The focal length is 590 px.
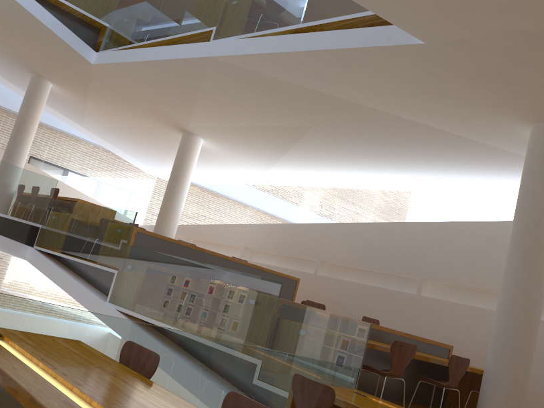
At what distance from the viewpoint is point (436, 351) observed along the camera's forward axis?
7.55 meters

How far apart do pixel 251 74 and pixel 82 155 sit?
8.32 meters

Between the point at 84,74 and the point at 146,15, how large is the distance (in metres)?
2.11

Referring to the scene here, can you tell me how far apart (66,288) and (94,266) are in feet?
2.08

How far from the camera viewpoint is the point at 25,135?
11822 millimetres

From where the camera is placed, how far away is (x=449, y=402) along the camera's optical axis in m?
7.62

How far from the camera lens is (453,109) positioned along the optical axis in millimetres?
6721

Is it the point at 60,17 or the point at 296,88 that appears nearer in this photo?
the point at 296,88

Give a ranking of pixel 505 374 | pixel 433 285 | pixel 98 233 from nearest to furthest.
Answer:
pixel 505 374
pixel 98 233
pixel 433 285

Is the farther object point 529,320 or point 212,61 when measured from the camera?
point 212,61

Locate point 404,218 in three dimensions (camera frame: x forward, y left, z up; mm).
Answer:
(9766, -2174, -235)

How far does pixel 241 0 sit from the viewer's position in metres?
7.66

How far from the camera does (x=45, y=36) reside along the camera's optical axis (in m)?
9.85

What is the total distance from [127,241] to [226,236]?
5.23m

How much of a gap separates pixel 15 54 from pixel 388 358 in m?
9.08

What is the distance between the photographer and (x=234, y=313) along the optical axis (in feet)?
19.9

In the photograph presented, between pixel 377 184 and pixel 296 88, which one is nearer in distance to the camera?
pixel 296 88

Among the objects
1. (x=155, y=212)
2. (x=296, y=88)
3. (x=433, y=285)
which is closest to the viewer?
(x=296, y=88)

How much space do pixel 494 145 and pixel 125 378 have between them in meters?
6.13

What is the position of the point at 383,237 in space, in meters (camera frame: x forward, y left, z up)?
(9.82, -1.83, -0.56)

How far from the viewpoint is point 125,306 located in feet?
24.2

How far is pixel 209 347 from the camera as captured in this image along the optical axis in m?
4.05

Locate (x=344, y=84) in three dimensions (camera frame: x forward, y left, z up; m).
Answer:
(7.06, -0.86, 1.43)
